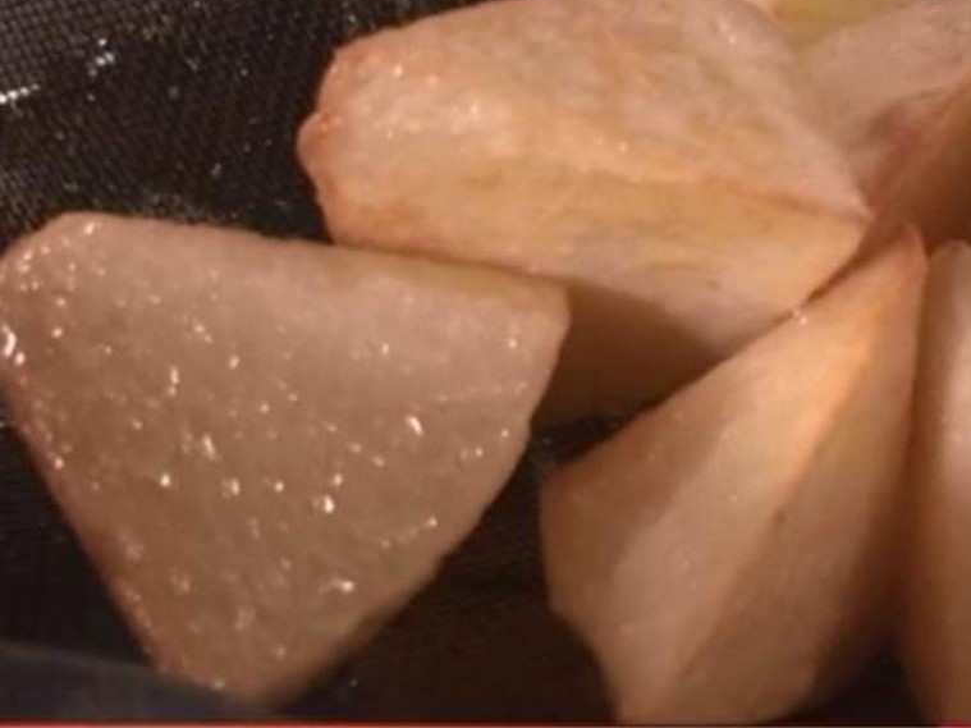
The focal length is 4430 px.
How far does the triangular potato wedge at pixel 596,166 lie from the point of view of this shot? No need to be exact. ~353 mm
How far does the surface at 585,415 lie from the point of view of this shot? No need to be exact. ~389 mm
How far does the surface at 846,502 lie from the point of view of this shot? No need to be exact. ~354 mm
How far does the surface at 421,155 lie from the point of view of this shot? No need to be exact. ~353 mm
How far does the surface at 841,385 lie from the point of view of this shot? No need to be exact. ~350 mm
